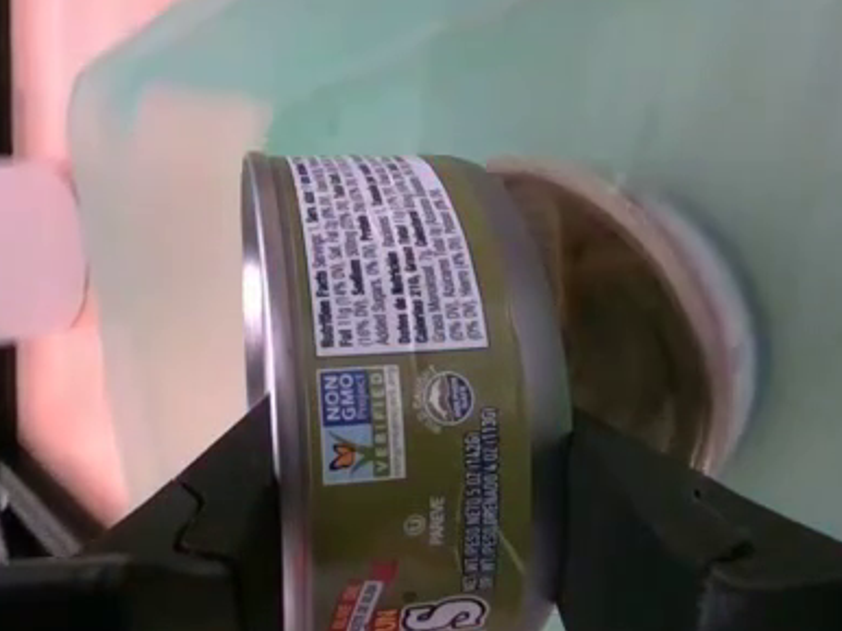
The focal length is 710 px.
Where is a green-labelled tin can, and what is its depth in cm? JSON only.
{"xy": [402, 332], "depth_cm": 8.4}
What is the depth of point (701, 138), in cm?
15.2
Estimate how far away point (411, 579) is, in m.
0.082
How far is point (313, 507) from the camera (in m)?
0.079
